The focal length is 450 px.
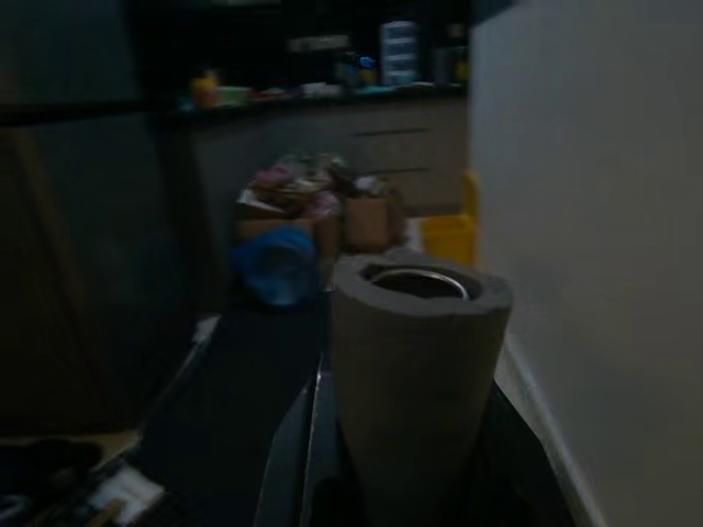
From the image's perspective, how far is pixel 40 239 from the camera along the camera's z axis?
3.335 ft

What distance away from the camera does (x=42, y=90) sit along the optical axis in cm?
99.7

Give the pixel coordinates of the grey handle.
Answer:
[417, 374]

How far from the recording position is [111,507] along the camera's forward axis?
0.994 meters

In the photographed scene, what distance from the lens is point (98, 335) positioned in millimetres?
1130

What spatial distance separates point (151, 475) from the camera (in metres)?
1.096

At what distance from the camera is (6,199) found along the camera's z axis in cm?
98.6

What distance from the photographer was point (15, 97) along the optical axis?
938mm
